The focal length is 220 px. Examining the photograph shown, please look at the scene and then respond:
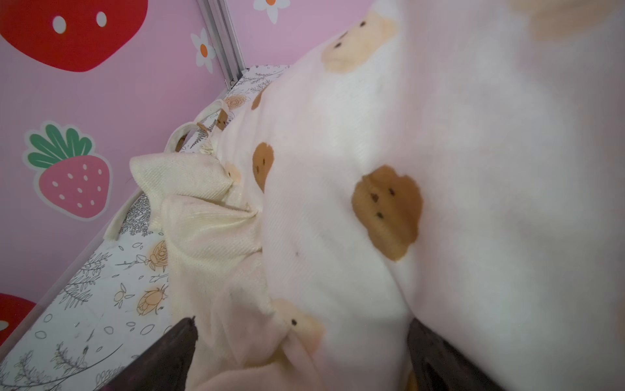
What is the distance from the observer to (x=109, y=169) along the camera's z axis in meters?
0.271

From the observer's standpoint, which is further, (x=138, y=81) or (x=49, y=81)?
(x=138, y=81)

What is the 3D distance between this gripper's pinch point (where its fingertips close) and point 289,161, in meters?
0.071

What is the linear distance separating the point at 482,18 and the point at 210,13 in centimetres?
46.2

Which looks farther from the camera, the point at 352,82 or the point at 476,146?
the point at 352,82

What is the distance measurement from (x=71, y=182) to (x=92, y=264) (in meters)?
0.103

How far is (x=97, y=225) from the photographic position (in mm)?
263

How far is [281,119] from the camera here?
4.75 inches

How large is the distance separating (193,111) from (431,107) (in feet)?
1.354

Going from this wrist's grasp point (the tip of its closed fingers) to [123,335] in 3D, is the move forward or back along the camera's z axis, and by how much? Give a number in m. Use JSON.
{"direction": "forward", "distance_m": 0.063}

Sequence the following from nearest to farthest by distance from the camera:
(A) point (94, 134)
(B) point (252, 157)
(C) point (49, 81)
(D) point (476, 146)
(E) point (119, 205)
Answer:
1. (D) point (476, 146)
2. (B) point (252, 157)
3. (C) point (49, 81)
4. (A) point (94, 134)
5. (E) point (119, 205)

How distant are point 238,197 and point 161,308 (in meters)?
0.096

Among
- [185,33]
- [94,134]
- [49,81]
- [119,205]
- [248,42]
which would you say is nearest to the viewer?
[49,81]

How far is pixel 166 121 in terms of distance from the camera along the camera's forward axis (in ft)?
1.106

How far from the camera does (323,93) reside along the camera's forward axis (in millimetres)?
101

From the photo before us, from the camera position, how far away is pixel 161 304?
0.548 feet

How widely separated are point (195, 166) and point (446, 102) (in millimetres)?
181

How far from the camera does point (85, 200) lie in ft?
0.822

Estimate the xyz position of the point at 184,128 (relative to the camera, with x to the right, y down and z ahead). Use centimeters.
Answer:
(-17.0, -9.5, 30.4)

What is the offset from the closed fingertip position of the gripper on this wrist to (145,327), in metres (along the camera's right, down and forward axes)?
(-0.118, 0.036, 0.064)

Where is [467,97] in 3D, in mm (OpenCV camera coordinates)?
(46, -28, 63)

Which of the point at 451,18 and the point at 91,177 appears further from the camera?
the point at 91,177

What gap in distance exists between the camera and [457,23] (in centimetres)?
6.6

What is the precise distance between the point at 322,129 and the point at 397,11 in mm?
49

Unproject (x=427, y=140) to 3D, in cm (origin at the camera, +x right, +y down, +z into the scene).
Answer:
(3.9, -1.8, 7.0)

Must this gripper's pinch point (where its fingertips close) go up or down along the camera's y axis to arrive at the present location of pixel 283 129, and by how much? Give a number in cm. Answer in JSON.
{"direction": "up", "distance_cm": 8.7}

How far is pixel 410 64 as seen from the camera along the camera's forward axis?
7.9 cm
